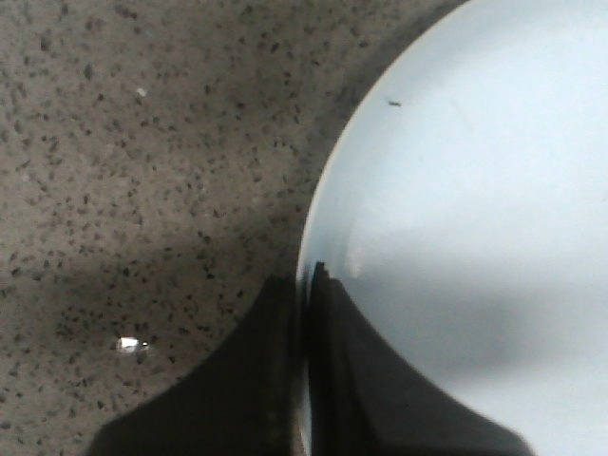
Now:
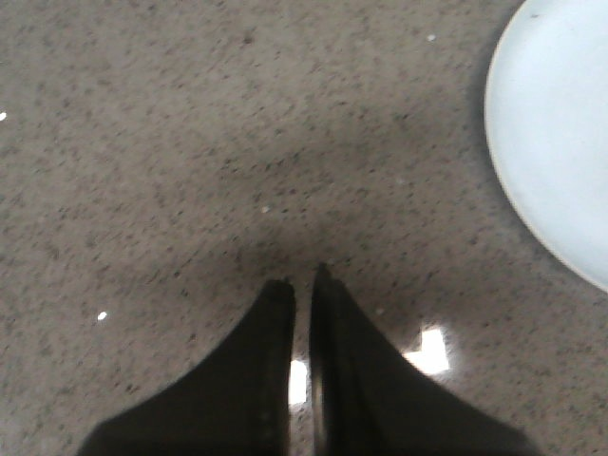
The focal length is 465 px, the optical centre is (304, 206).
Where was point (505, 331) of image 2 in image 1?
out of view
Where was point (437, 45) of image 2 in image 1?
out of view
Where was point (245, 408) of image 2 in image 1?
on the gripper
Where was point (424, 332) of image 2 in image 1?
out of view
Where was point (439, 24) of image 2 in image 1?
out of view
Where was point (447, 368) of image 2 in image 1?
out of view
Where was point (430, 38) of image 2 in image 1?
out of view
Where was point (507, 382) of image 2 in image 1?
out of view
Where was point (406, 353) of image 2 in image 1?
out of view
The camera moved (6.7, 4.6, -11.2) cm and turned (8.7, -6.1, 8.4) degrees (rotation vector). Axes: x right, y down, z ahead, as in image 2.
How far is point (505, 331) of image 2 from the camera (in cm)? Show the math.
In image 1: out of view, so can't triangulate
Estimated depth: about 22.3 cm
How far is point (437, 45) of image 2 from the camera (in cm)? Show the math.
In image 1: out of view, so can't triangulate
Estimated depth: about 24.6 cm
